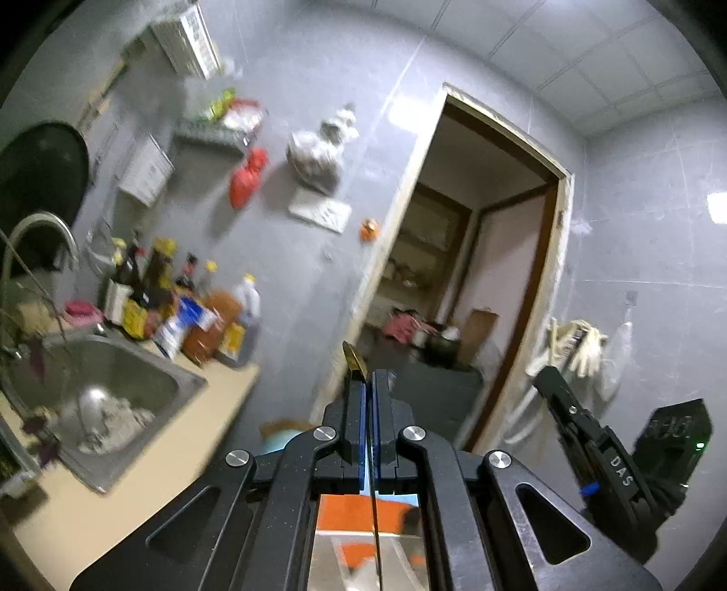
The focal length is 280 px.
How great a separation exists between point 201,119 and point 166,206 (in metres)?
0.300

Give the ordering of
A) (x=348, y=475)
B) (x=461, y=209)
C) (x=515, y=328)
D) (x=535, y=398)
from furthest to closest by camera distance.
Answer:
1. (x=461, y=209)
2. (x=515, y=328)
3. (x=535, y=398)
4. (x=348, y=475)

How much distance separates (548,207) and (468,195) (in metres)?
1.175

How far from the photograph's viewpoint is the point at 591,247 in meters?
0.903

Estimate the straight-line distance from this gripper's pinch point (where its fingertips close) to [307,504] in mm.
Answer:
77

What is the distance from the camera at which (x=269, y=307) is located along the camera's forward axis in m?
0.791

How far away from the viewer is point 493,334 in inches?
58.60

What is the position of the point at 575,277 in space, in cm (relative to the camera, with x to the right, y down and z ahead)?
(92.7, -13.1, 96.7)

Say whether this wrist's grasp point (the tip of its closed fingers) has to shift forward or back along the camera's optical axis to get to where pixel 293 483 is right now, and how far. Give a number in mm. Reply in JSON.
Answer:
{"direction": "back", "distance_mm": 70}

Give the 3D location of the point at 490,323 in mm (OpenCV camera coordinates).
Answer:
(729, 99, 1509)

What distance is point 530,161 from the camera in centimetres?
102.8

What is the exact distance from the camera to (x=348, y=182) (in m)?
0.803

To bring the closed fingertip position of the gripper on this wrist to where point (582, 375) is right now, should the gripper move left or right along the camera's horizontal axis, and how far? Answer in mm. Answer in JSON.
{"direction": "right", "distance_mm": 713}

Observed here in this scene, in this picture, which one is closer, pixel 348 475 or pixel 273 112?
pixel 348 475

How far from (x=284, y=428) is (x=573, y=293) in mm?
1195

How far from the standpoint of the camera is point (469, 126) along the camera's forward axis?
0.992 meters

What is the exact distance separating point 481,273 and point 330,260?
1.392 m

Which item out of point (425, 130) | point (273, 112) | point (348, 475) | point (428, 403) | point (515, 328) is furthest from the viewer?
point (428, 403)

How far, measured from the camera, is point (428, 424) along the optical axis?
131.7 centimetres

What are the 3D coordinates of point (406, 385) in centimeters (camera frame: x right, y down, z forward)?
(19.7, 37.2, 127.2)

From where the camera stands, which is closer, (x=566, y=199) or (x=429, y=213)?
(x=566, y=199)

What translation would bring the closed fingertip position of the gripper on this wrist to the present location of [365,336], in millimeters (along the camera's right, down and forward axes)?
(3, 198, 2042)

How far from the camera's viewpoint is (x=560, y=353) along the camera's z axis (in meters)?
0.846

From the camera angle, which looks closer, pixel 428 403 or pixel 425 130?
pixel 425 130

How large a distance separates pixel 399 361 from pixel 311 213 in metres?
0.848

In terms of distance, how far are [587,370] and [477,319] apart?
37.43 inches

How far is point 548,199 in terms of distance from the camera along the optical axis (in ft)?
3.523
